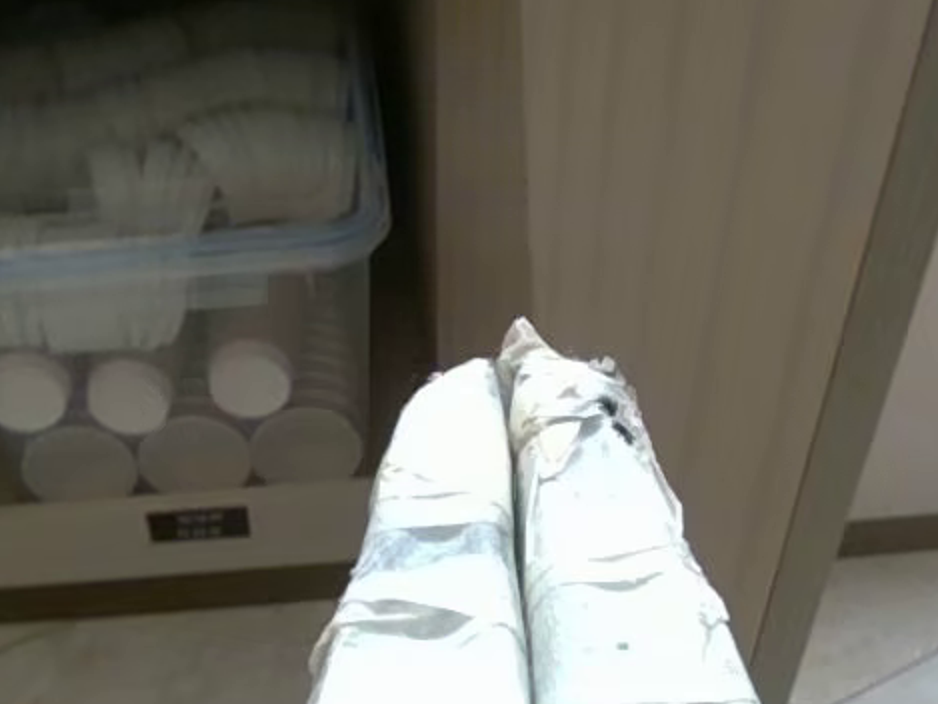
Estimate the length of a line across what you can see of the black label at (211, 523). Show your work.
Actual size ≈ 6.9 cm
Edges: (149, 527), (248, 522)
Apparent size = √((248 − 149)² + (527 − 522)²) = 99 px
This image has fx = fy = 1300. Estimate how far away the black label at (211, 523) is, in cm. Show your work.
Distance from the camera = focal length × actual size / apparent size = 1300 × 6.9 / 99 = 90.6 cm
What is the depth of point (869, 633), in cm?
93.0
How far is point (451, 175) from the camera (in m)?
0.674
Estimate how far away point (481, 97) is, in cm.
58.1
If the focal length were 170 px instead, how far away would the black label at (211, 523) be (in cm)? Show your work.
Distance from the camera = focal length × actual size / apparent size = 170 × 6.9 / 99 = 11.8 cm
